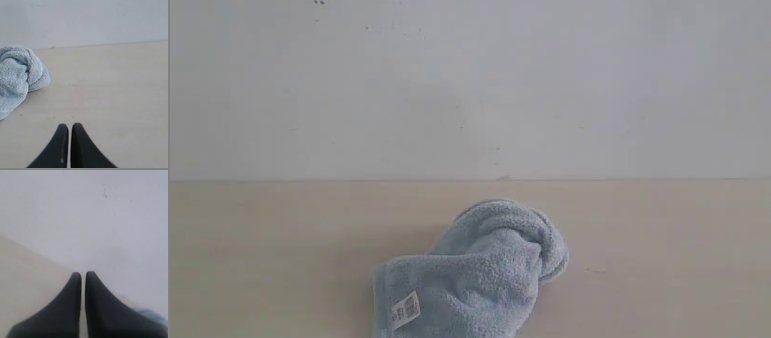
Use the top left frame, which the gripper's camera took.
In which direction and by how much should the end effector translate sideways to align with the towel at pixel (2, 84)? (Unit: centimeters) 13.0 centimeters to the left.
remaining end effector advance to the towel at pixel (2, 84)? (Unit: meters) Roughly 0.251 meters.
